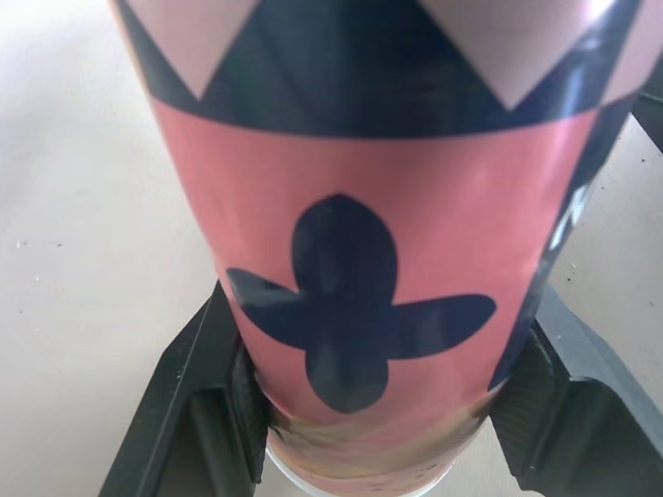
<question>Which object lies further away from the lens, the spot at pixel (39, 218) or the spot at pixel (54, 114)?</question>
<answer>the spot at pixel (54, 114)</answer>
